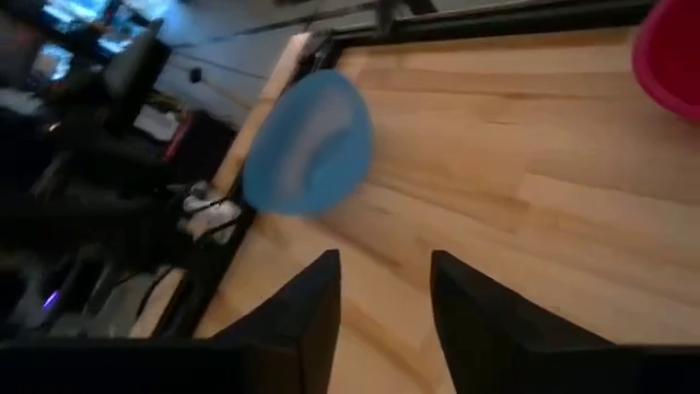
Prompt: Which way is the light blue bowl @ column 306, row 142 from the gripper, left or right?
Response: left

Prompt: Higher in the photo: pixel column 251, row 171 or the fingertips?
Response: pixel column 251, row 171

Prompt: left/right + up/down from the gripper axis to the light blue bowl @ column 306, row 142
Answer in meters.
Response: left by 0.070 m, down by 0.038 m

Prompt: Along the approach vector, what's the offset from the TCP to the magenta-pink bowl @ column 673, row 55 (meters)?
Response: 0.129 m

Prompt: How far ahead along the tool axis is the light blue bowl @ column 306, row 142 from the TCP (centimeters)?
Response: 35.5 cm

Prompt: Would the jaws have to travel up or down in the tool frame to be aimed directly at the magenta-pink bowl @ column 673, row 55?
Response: up

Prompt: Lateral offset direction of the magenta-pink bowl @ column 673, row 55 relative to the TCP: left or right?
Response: right

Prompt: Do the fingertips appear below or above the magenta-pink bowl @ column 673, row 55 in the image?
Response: below

